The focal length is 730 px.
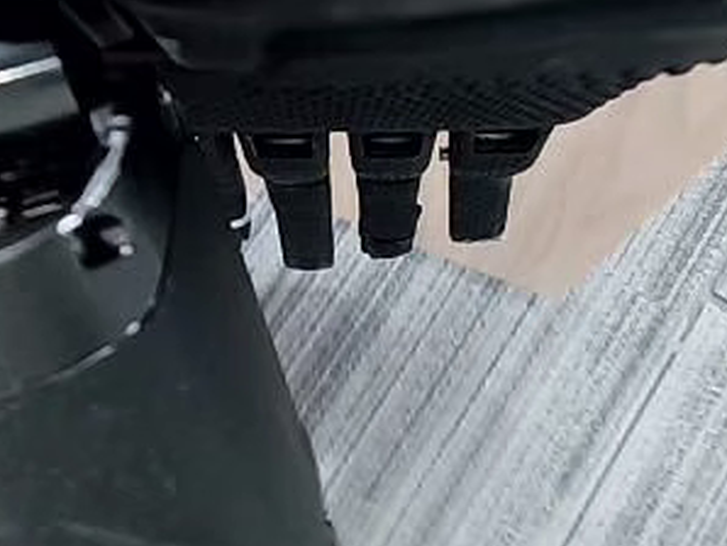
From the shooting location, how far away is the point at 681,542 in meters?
0.497

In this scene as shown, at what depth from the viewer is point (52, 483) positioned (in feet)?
0.199

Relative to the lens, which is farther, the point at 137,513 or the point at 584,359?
the point at 584,359

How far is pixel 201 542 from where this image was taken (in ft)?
0.226

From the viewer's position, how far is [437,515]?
1.633 feet

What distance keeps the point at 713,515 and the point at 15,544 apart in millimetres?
534

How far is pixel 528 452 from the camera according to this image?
510 mm

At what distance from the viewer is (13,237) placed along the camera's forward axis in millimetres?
53

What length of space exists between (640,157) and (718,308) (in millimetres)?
302

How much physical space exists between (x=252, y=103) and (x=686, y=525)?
0.525 m

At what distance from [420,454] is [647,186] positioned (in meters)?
0.273

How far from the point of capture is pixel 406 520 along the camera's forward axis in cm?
49.6

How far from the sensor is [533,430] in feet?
1.686

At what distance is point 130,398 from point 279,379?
2.0cm

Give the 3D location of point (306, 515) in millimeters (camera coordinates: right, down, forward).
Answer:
(-6, 27, 79)

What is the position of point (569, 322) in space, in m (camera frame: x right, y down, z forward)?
(0.148, 0.037, 0.532)

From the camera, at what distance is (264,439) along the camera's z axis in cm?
7.2

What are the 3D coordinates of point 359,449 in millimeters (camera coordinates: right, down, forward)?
(-3, 125, 507)

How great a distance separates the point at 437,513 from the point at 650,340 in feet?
0.641

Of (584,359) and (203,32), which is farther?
(584,359)
